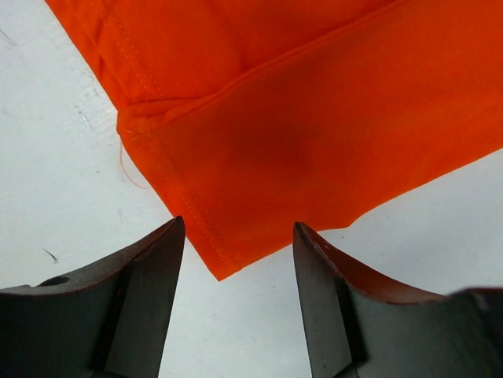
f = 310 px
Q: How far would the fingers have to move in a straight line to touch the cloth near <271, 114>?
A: It measures 7.0 centimetres.
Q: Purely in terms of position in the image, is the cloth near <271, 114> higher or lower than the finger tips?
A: In the image, the cloth near <271, 114> appears higher than the finger tips.
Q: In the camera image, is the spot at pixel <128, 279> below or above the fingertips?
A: The spot at pixel <128, 279> appears below the fingertips in the camera image.
